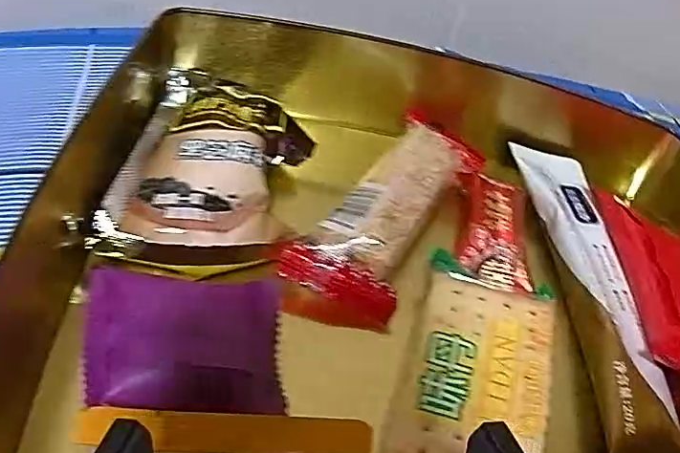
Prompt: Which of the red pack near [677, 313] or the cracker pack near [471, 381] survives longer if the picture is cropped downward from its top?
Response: the cracker pack

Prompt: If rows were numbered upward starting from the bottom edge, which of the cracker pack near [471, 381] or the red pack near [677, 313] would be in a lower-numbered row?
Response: the cracker pack

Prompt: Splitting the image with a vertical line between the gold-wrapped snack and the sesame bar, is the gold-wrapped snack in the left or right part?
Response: left

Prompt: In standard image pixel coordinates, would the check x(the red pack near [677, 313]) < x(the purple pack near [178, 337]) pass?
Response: no

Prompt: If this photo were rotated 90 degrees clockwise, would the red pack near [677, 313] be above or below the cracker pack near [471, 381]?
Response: below

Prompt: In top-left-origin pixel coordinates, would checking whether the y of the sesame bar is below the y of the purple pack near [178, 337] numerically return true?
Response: yes

